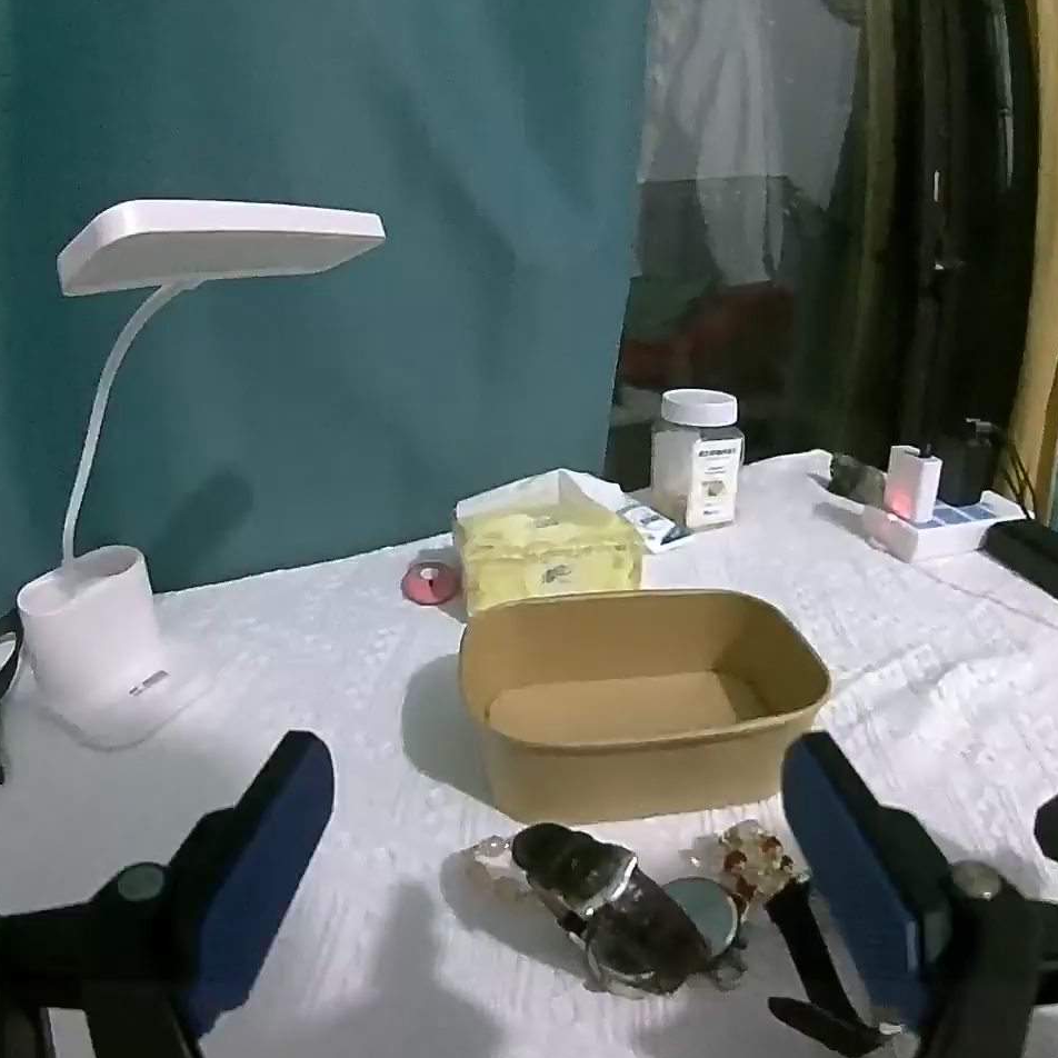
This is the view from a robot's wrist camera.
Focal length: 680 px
Q: Compare the true physical dimensions of the jar and the tan tray seen at x=615, y=704. Which is smaller?
A: jar
Q: Versus the white desk lamp, is the yellow tissue pack further right or further left in the image?
A: right
Q: In which horizontal direction must the jar be translated to be centred in the frame?
A: left
Q: Relative to the photo, should the white desk lamp be pushed down or up so it arrives at the jar?
A: up
